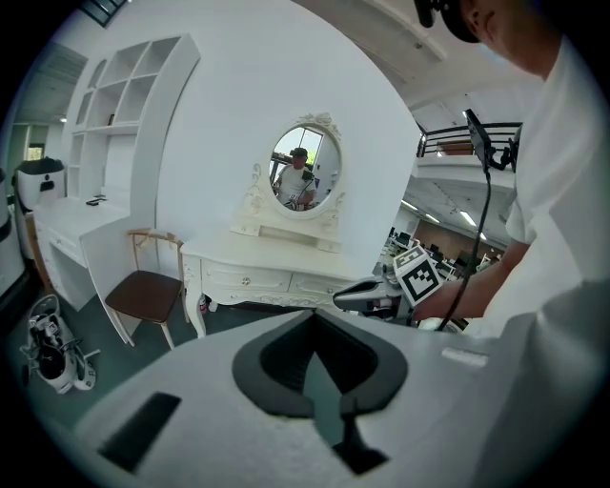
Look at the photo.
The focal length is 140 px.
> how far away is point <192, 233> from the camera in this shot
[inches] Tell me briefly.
Relative to the camera, point <192, 233> sits at a depth of 36.9 inches.
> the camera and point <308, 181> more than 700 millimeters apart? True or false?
True
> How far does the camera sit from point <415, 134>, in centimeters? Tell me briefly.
The z-distance from the camera to point <415, 134> is 110.9 centimeters.
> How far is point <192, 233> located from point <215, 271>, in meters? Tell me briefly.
Point <215, 271> lies at a distance from point <192, 233> of about 0.624 meters.
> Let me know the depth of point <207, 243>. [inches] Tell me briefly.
Seen from the camera, point <207, 243> lies at a depth of 25.9 inches.
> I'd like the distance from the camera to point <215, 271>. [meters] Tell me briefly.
The camera is separated from point <215, 271> by 0.591 meters.
